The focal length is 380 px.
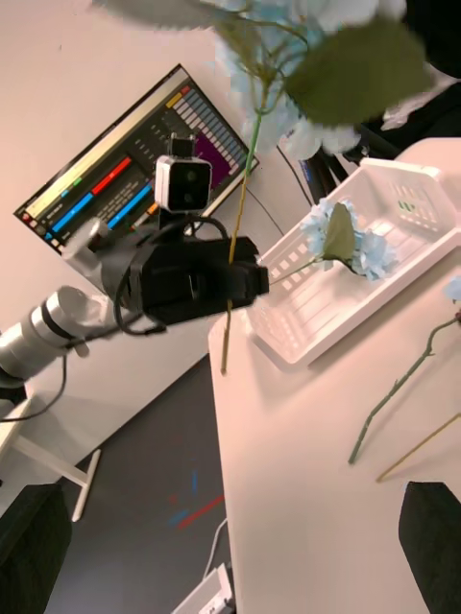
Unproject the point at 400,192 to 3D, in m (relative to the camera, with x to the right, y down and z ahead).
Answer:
(0.307, -0.204, 0.660)

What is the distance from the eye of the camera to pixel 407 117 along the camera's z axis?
4.318ft

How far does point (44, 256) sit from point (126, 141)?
0.937m

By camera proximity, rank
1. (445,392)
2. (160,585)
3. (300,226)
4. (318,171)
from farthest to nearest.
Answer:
(160,585) > (318,171) > (300,226) > (445,392)

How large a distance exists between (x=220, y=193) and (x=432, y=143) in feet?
4.713

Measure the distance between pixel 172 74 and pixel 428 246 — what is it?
6.029 feet

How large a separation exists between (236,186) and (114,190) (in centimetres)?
71.0

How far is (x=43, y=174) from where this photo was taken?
2157 mm

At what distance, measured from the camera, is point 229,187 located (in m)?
2.163

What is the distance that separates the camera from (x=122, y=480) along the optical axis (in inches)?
97.09

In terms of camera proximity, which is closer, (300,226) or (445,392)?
(445,392)

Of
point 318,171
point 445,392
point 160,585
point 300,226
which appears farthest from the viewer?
point 160,585

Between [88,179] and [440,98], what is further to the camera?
[88,179]

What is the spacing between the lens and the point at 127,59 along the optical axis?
2015 mm

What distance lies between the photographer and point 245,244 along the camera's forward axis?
331mm

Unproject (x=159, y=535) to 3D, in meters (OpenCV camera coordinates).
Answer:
(-0.320, 1.112, 1.826)

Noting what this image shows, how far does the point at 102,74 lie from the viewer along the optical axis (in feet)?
6.635

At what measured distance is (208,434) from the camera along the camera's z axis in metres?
2.123

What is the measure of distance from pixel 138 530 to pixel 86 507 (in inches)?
30.83

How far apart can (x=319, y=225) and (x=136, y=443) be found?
7.725 ft

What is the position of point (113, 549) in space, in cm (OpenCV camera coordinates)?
(-60.4, 130.7, 202.1)

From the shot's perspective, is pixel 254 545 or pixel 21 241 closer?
pixel 254 545

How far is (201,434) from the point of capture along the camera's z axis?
2.178 metres
